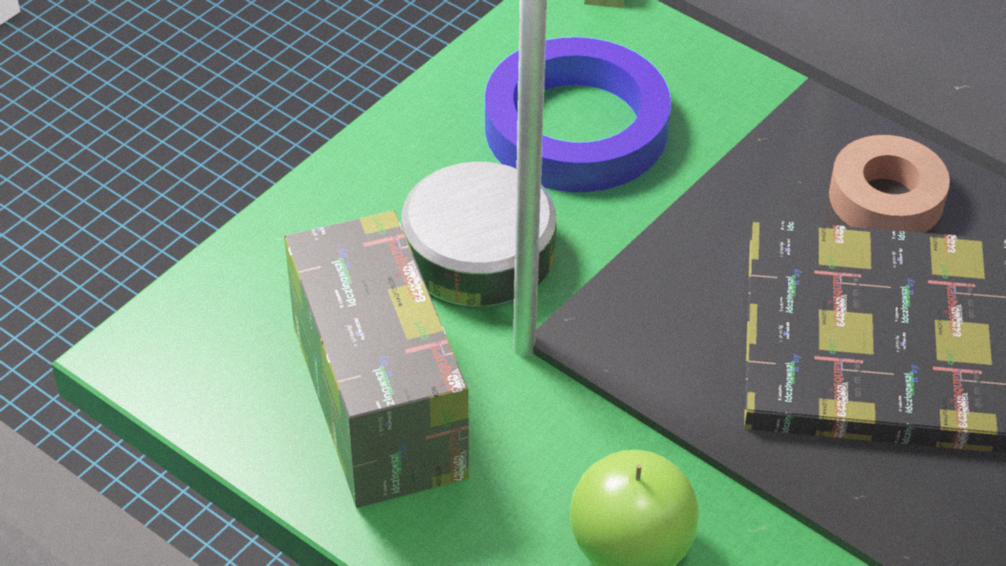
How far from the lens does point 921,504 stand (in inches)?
37.37

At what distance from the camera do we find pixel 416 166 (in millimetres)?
1118

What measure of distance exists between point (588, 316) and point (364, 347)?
0.154 m

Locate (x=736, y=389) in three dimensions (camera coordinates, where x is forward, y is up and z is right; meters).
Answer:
(0.998, -0.056, 0.122)

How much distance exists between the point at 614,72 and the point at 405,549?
352mm

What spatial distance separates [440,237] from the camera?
103.1 cm

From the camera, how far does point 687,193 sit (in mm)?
1094

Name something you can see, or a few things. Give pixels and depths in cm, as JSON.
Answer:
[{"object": "box", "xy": [378, 358], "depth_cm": 92.3}, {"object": "can", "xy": [471, 233], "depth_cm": 103.3}]

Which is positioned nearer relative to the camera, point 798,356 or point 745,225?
point 798,356

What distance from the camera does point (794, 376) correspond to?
0.984 m

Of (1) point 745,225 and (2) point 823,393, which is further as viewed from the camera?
(1) point 745,225

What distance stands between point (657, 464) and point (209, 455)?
0.765 ft

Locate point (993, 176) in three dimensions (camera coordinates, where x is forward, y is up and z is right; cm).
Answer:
(110.6, 6.2, 28.4)

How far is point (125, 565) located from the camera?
466mm

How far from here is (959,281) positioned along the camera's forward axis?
1.030 meters

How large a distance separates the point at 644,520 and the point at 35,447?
0.443 meters

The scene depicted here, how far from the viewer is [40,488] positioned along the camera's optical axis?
482 mm

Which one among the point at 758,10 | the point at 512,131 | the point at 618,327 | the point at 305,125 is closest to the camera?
the point at 758,10
